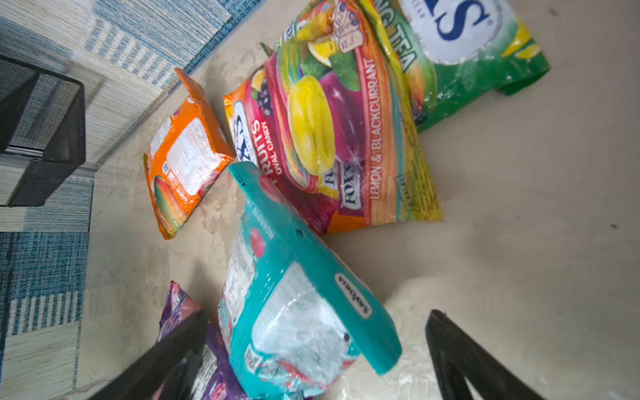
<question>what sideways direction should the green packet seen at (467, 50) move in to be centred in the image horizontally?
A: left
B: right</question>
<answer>A</answer>
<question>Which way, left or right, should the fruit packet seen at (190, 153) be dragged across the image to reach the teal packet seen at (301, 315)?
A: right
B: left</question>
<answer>A</answer>
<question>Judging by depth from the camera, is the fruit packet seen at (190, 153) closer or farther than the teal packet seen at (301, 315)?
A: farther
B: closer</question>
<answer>A</answer>
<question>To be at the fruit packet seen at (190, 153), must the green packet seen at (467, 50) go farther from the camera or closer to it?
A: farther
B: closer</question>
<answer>A</answer>
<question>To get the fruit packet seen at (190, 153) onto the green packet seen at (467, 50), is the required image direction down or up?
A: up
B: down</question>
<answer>A</answer>
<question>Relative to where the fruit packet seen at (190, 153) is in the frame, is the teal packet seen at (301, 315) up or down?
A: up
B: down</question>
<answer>B</answer>
